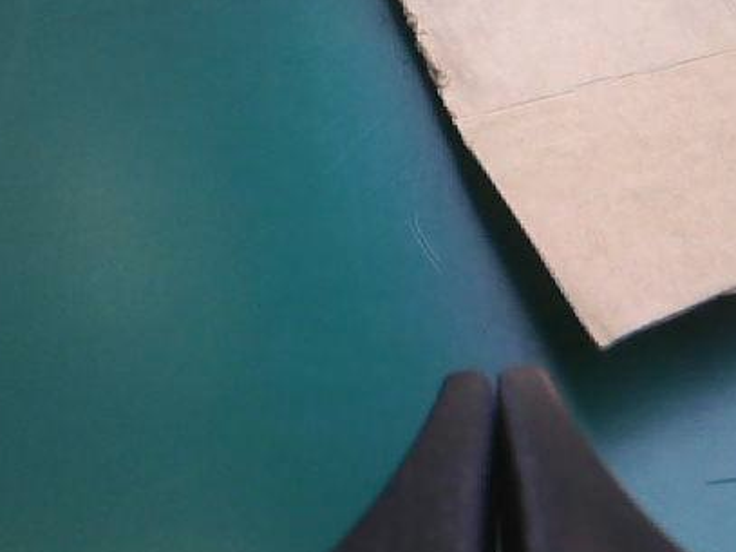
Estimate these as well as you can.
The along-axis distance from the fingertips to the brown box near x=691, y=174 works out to 12.2 cm.
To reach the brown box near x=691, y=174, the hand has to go right.
